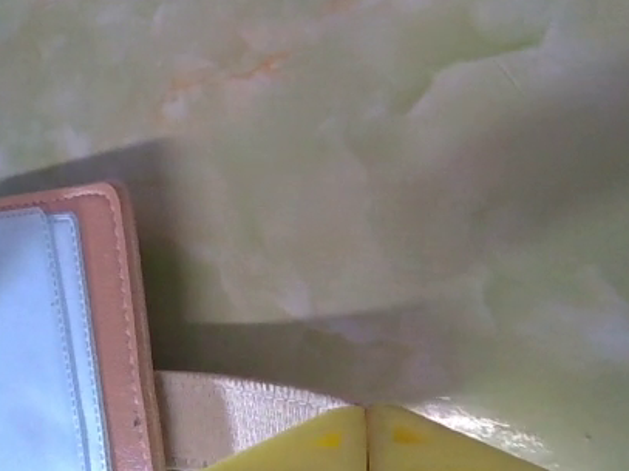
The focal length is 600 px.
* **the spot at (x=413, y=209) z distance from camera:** 11.5 centimetres
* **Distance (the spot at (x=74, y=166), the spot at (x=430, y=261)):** 9.2 centimetres
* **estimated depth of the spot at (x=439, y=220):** 11.3 centimetres
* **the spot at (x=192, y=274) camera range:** 14.1 centimetres
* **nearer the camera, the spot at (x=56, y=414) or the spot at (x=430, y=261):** The spot at (x=430, y=261)
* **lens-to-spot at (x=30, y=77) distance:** 15.4 centimetres
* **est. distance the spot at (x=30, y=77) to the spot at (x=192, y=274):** 6.7 centimetres
